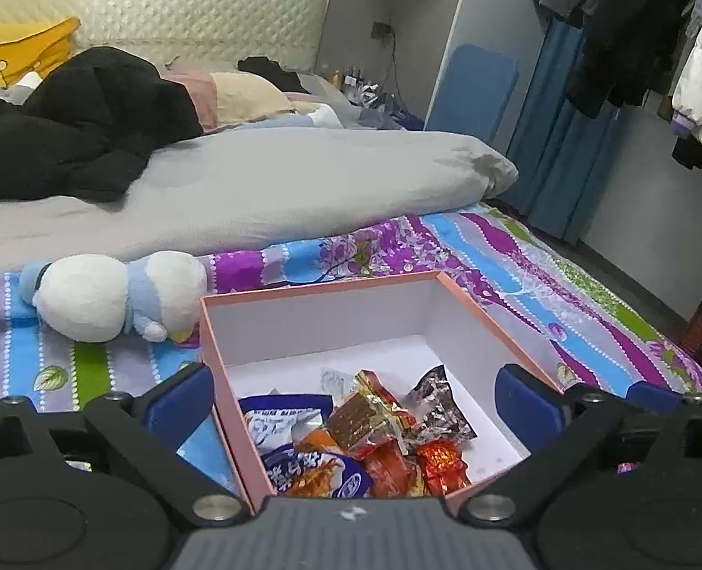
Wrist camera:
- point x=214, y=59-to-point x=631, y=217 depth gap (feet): 1.3
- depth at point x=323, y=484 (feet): 1.3
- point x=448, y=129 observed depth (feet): 6.5
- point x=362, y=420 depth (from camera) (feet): 1.6
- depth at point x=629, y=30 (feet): 3.8
